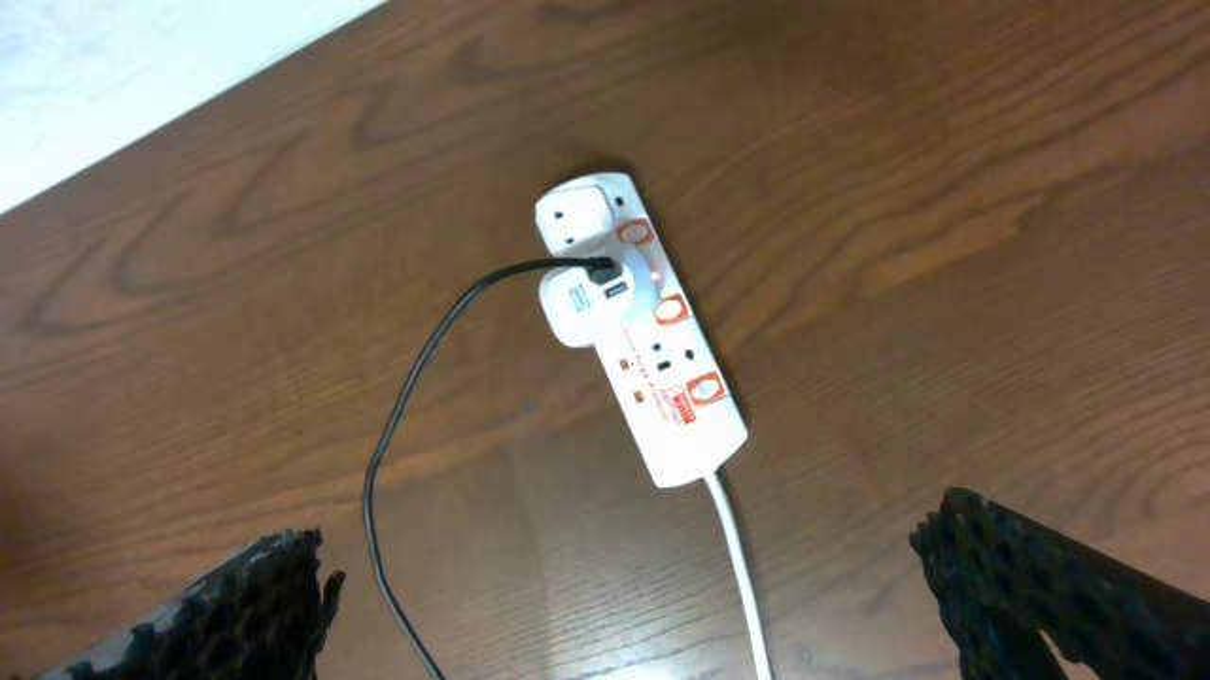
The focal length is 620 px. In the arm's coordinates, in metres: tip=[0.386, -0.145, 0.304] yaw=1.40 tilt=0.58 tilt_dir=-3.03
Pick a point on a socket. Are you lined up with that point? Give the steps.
Socket: at (645, 337)
Going straight down, the gripper lands at: (685, 451)
Error right in the picture ≈ -0.025 m
Error up in the picture ≈ 0.072 m
Picture right, in the arm's axes = (cos(yaw), sin(yaw)) = (cos(1.40), sin(1.40)) = (0.170, 0.985)
Picture up, in the arm's axes = (-sin(yaw), cos(yaw)) = (-0.985, 0.170)
Move = error right × picture right + error up × picture up = -0.025 × (0.170, 0.985) + 0.072 × (-0.985, 0.170) = (-0.075, -0.012) m
New position = tip + move = (0.386, -0.145) + (-0.075, -0.012) = (0.311, -0.157) m
Distance to move = √((-0.075)² + (-0.012)²) = 0.076 m
Lined up (within 0.02 m)? 0.076 ≥ 0.02, so no
